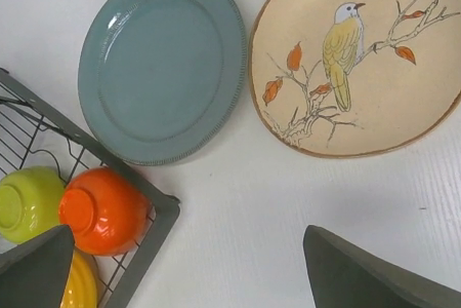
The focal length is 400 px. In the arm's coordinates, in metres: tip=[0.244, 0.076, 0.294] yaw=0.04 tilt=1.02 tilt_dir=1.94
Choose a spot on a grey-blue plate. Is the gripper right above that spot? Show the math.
Grey-blue plate: at (163, 67)
Going straight down, the gripper lands at: (317, 218)
Gap right in the image ~ -0.163 m
Gap up in the image ~ 0.173 m
Image right, in the arm's axes = (cos(yaw), sin(yaw)) = (cos(0.04), sin(0.04)) = (0.999, 0.040)
Image up, in the arm's axes = (-sin(yaw), cos(yaw)) = (-0.040, 0.999)
Move = gap right * image right + gap up * image up = -0.163 * (0.999, 0.040) + 0.173 * (-0.040, 0.999) = (-0.170, 0.166) m
Goal = tip + move = (0.244, 0.076) + (-0.170, 0.166) = (0.074, 0.242) m
Distance to move = sqrt((-0.170)**2 + 0.166**2) = 0.238 m
Lined up (within 0.02 m)? 0.238 >= 0.02, so no
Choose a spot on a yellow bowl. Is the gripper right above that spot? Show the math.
Yellow bowl: at (27, 197)
Going straight down, the gripper lands at: (317, 218)
Gap right in the image ~ -0.337 m
Gap up in the image ~ 0.025 m
Image right, in the arm's axes = (cos(yaw), sin(yaw)) = (cos(0.04), sin(0.04)) = (0.999, 0.040)
Image up, in the arm's axes = (-sin(yaw), cos(yaw)) = (-0.040, 0.999)
Move = gap right * image right + gap up * image up = -0.337 * (0.999, 0.040) + 0.025 * (-0.040, 0.999) = (-0.338, 0.011) m
Goal = tip + move = (0.244, 0.076) + (-0.338, 0.011) = (-0.094, 0.087) m
Distance to move = sqrt((-0.338)**2 + 0.011**2) = 0.338 m
Lined up (within 0.02 m)? 0.338 >= 0.02, so no
